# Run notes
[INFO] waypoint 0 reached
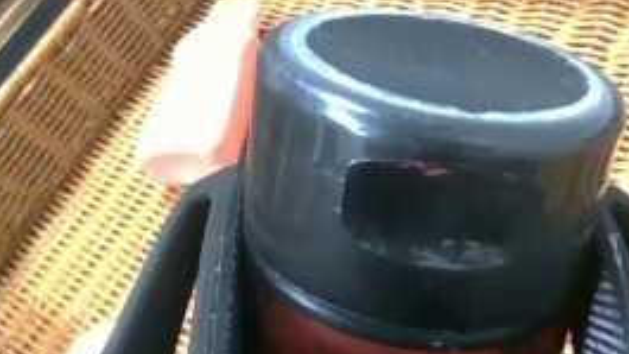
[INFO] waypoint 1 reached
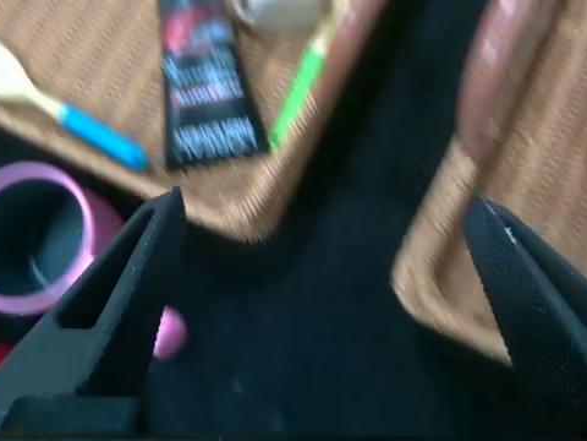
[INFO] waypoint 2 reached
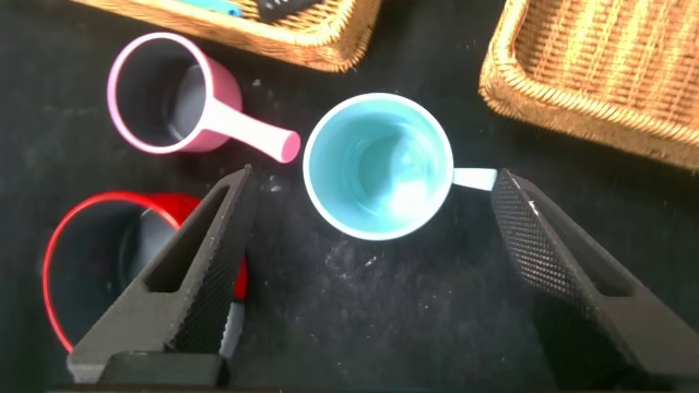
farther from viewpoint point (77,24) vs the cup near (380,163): Point (77,24).
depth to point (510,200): 12.1 cm.
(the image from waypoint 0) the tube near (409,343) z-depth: 9.3 cm.
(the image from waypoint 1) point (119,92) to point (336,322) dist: 24.0 cm.
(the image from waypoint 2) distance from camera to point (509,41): 19.5 cm.
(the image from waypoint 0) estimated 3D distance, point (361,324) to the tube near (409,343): 0.6 cm.
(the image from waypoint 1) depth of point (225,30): 26.6 cm.
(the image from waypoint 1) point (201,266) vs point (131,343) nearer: Point (131,343).
